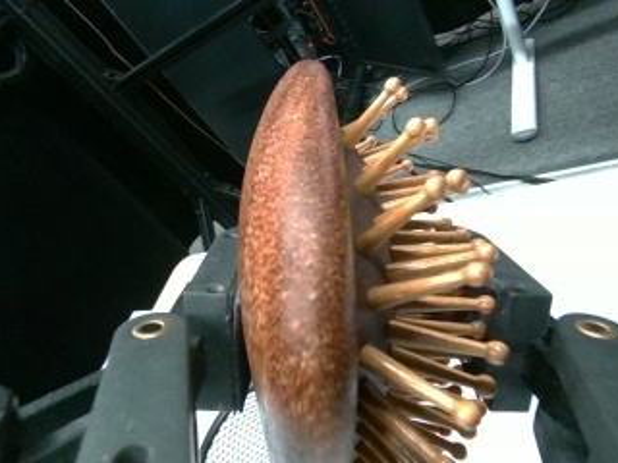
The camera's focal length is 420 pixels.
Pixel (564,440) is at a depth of 2.6in.
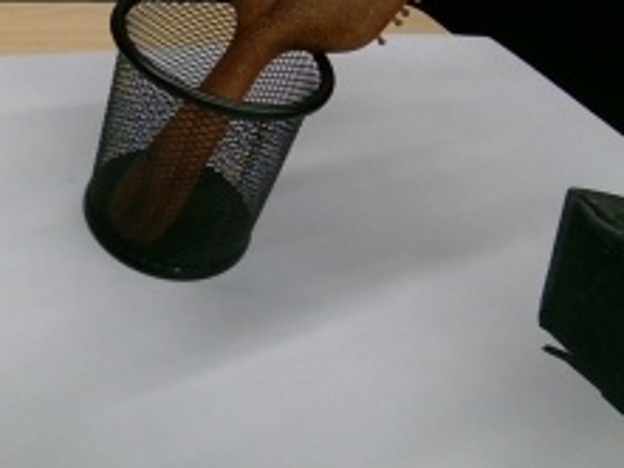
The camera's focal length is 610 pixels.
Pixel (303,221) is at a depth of 13.0in.
